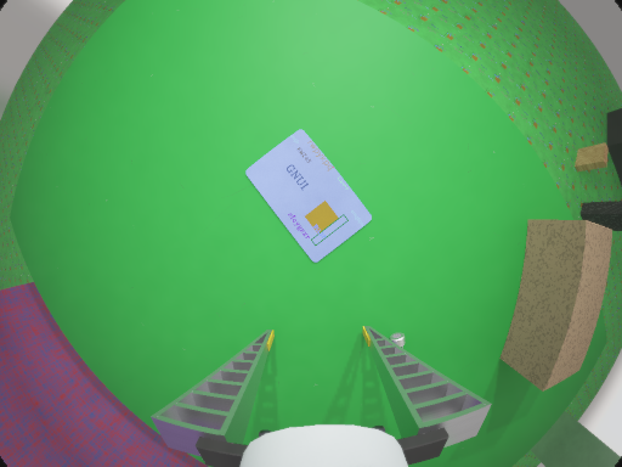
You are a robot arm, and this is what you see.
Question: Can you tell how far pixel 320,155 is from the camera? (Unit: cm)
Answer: about 16.7 centimetres

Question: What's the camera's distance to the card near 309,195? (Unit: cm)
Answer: about 16.9 centimetres

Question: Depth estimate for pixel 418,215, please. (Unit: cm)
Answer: about 16.9 centimetres

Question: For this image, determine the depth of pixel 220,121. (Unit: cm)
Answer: about 16.8 centimetres

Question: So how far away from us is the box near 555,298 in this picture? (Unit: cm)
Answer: about 12.0 centimetres

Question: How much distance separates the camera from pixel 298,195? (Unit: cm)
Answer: about 16.9 centimetres

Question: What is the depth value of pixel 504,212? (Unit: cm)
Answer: about 16.7 centimetres

